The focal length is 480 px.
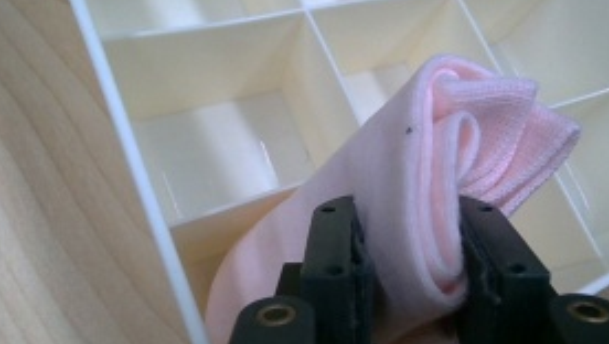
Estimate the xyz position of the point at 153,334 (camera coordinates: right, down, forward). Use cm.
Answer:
(-4.9, 5.3, 16.1)

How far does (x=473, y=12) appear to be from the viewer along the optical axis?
207 millimetres

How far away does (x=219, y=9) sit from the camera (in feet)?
0.705

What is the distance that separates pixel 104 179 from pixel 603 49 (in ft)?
0.682

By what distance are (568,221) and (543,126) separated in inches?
3.37

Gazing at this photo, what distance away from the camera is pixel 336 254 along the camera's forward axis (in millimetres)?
75

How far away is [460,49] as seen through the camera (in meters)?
0.190

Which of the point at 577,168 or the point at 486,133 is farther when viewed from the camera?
the point at 577,168

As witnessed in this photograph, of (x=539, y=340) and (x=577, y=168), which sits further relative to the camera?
(x=577, y=168)

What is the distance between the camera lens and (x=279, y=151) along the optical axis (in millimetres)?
194

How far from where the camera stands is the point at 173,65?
16.3cm

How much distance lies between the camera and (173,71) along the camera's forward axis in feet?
0.547

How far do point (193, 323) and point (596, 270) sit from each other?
0.130 metres

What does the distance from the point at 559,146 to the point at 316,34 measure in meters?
0.092

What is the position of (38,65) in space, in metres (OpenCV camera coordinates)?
(-0.096, -0.039, 0.190)

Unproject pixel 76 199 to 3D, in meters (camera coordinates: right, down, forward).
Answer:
(-0.077, 0.010, 0.173)

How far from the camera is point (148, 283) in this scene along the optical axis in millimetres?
167

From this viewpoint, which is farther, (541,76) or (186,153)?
(541,76)

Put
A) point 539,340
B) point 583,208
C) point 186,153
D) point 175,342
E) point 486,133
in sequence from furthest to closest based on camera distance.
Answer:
point 583,208 > point 186,153 > point 175,342 > point 486,133 > point 539,340

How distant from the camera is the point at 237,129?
0.194 metres

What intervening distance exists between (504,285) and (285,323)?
0.103 feet

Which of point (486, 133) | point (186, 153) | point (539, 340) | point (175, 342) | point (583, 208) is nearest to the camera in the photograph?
point (539, 340)
